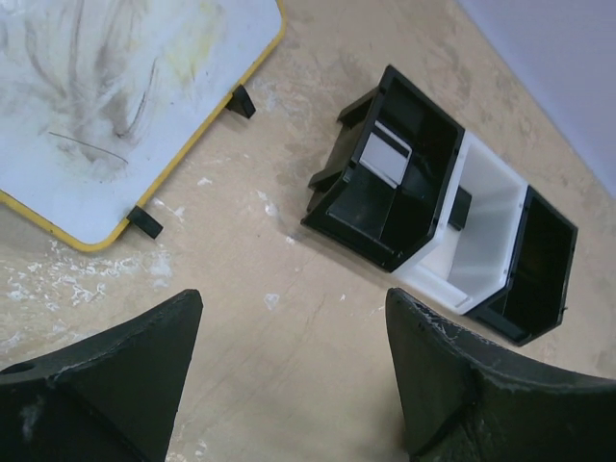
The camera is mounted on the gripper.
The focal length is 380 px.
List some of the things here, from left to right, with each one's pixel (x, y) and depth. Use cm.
white board: [100, 100], 26.1 cm
black clip: [138, 217], 29.1 cm
black clip: [241, 103], 34.8 cm
black plastic bin: [380, 191], 45.3 cm
black block: [457, 219], 50.3 cm
white plastic bin: [462, 269], 48.0 cm
black plastic bin: [531, 304], 50.9 cm

